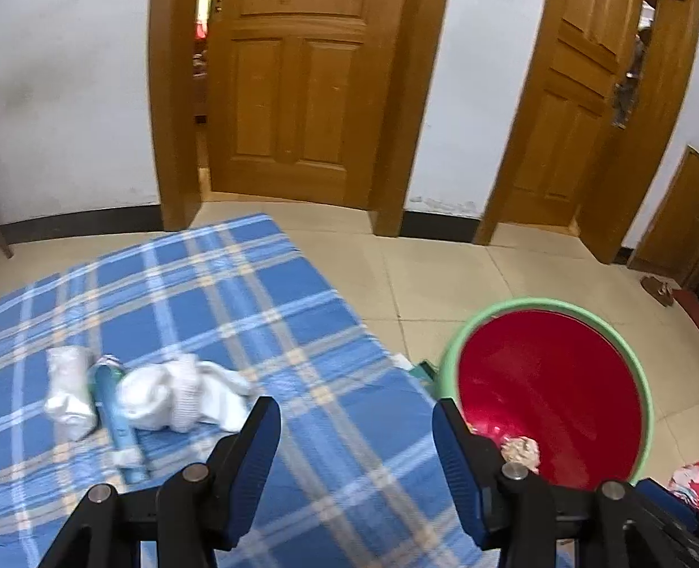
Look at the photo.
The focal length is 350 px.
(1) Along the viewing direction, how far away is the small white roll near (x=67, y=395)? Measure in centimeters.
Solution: about 15.5cm
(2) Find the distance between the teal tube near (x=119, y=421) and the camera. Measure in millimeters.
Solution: about 165mm
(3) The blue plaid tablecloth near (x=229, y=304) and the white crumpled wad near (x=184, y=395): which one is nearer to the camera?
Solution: the white crumpled wad
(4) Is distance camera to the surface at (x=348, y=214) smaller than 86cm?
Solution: no
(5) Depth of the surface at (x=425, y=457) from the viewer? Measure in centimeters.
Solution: about 19.2cm
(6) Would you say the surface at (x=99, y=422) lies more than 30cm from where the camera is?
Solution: no
